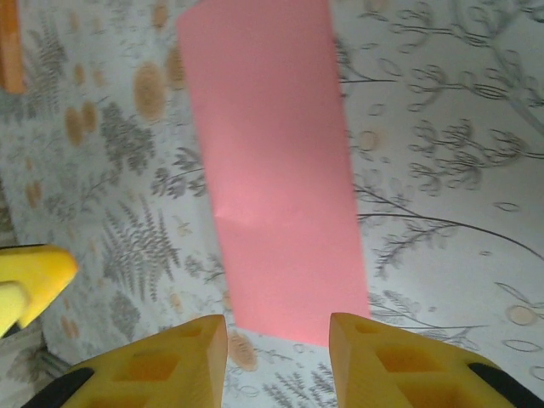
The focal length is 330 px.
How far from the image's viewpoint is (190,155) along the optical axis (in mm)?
227

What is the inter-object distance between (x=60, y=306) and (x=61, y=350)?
10.5 cm

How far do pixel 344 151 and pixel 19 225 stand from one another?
0.615m

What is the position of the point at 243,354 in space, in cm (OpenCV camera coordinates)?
(-2.2, 10.7, 23.5)

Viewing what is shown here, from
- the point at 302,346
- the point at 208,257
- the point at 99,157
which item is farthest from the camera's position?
the point at 99,157

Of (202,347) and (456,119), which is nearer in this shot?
(202,347)

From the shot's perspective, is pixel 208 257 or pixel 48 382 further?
pixel 48 382

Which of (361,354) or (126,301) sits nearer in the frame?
(361,354)

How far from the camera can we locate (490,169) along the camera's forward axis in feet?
0.394

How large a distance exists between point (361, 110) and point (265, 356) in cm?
16.7

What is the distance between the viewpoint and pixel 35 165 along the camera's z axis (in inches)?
17.31

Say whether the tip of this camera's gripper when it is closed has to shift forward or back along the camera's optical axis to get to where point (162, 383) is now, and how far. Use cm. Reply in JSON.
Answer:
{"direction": "back", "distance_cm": 3.5}

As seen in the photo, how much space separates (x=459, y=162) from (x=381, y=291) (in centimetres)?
6.9

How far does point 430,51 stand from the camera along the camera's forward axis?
0.408ft

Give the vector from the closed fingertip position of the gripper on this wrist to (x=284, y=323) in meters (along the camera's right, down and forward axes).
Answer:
(0.005, 0.038, 0.110)

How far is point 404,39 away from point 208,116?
0.400 feet

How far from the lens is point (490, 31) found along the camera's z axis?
4.41 inches

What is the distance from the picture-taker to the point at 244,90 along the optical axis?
186 millimetres

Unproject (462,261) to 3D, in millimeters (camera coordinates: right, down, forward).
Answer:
(76, 23, 132)

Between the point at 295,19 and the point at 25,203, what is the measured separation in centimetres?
53.3

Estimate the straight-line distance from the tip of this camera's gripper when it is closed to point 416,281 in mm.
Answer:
81

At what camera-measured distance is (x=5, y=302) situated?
0.538 feet

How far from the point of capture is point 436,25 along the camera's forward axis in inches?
4.78

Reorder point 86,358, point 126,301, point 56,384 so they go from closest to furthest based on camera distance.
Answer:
point 56,384
point 126,301
point 86,358

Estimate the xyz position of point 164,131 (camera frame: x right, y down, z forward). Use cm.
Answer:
(-8.0, -5.3, 24.0)

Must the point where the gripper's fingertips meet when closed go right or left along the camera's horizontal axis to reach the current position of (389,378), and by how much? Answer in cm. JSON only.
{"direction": "right", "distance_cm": 1.9}

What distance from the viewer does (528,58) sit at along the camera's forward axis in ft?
0.352
